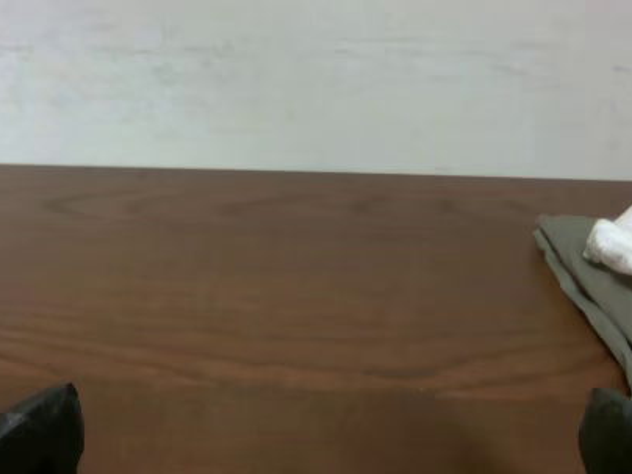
[request] What distance is the spot at (448, 3) from the camera at?
[reply] 20.0 inches
[request] Guess how far the spot at (526, 412) is from the lens.
[reply] 11.9 inches
[request] How far is the spot at (593, 247) to the spot at (271, 294)?
[reply] 9.7 inches
[request] Check if the spot at (271, 294) is closer to camera than the spot at (534, 221). (yes/no)
[reply] Yes
[request] What's the distance to the spot at (243, 25) from the camera position?
[reply] 21.1 inches
